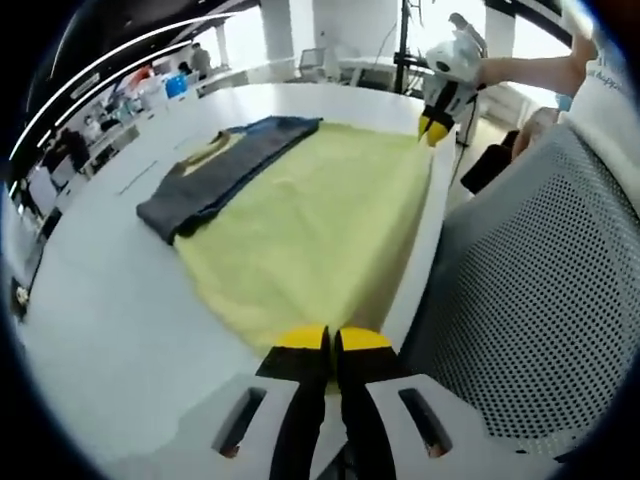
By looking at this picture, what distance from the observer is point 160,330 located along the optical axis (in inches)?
5.29

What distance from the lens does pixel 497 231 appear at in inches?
5.24

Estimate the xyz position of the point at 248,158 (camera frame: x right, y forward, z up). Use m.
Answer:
(-0.117, 0.278, 0.113)

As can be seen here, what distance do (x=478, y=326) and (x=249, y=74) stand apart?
3319 mm

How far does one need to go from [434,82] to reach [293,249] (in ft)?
1.09

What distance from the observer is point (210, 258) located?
178 millimetres

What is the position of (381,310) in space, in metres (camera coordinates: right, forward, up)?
(0.038, 0.146, -0.054)

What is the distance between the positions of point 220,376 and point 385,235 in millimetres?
171

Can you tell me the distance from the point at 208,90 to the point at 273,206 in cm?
375.7

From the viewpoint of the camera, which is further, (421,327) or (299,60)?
(299,60)

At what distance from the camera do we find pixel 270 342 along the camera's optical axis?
13.3 centimetres

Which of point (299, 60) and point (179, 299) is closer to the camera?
point (179, 299)

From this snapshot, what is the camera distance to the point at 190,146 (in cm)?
36.6

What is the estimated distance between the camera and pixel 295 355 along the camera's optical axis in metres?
0.08

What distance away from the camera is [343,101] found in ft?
1.54

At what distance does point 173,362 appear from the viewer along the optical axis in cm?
11.8

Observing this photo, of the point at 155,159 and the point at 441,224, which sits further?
the point at 155,159

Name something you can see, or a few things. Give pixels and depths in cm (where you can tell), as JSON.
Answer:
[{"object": "white table", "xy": [110, 330]}, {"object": "pale yellow cloth garment", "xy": [320, 220], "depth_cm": 20.2}]
